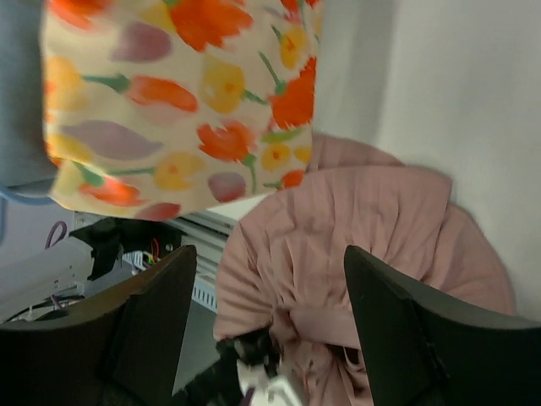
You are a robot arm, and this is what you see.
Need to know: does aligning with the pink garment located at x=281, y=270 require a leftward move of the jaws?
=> no
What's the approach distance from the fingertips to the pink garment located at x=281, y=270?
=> 0.162 meters
